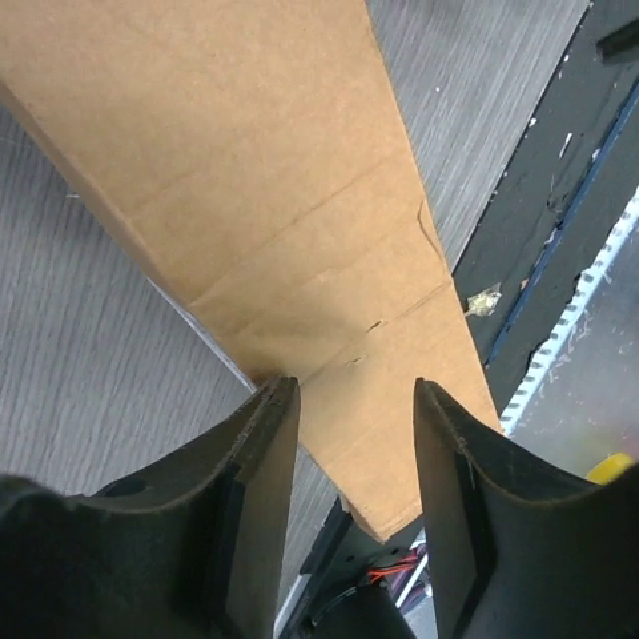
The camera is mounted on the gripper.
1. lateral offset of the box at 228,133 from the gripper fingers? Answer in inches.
Close to 1.0 in left.
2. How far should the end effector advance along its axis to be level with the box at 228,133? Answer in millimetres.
Roughly 20 mm ahead of the tips.
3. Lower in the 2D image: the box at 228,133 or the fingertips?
The fingertips are lower in the 2D image.
